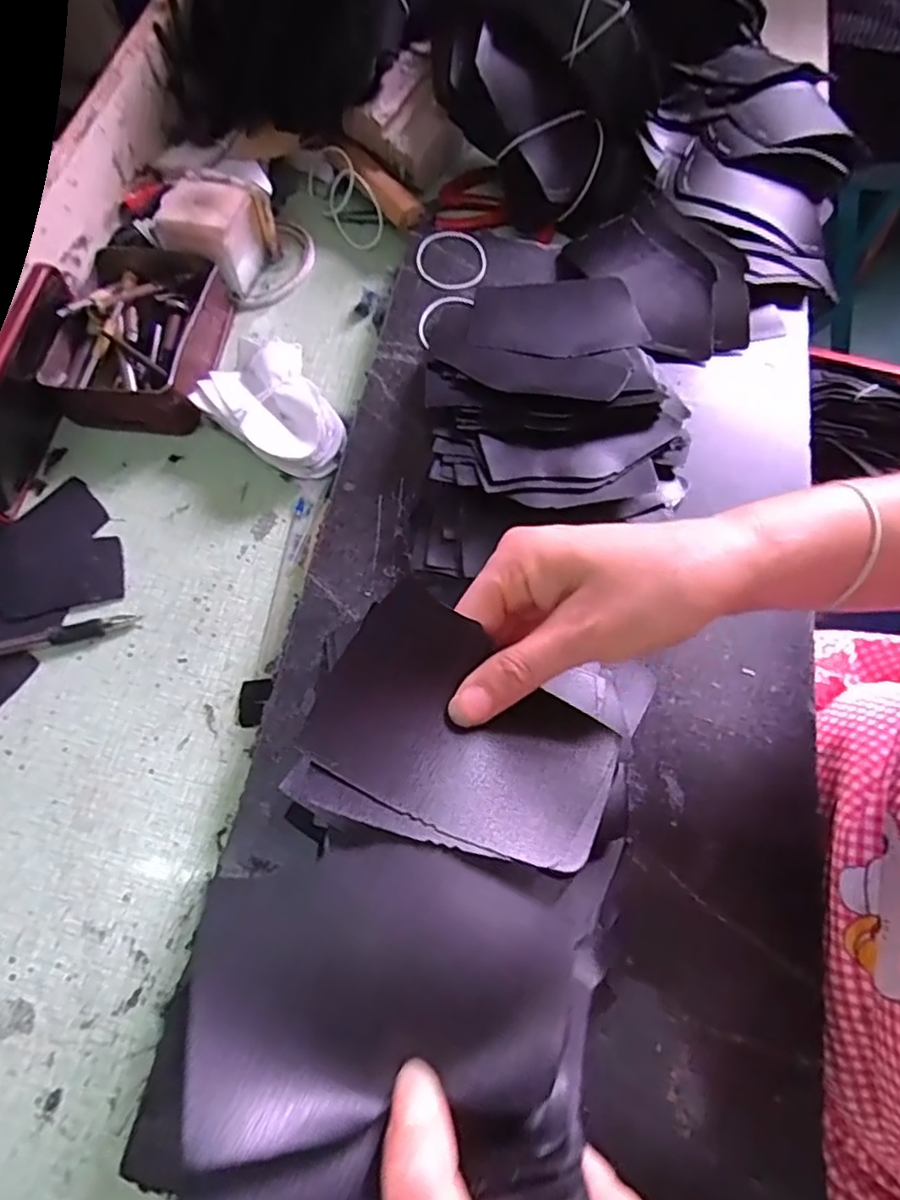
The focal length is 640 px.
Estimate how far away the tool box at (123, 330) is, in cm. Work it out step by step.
Edge pixels: (164, 250), (104, 430)
Physical span ≈ 13.4 cm
Span in pixels = √((164 - 104)² + (430 - 250)²) = 190 px
Depth = focal length · physical span / span in pixels = 640 · 13.4 / 190 = 45.1 cm
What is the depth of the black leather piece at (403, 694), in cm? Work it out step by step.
Edge pixels: (323, 681), (610, 789)
Physical span ≈ 11.0 cm
Span in pixels = √((610 - 323)² + (789 - 681)²) = 307 px
Depth = focal length · physical span / span in pixels = 640 · 11.0 / 307 = 22.9 cm
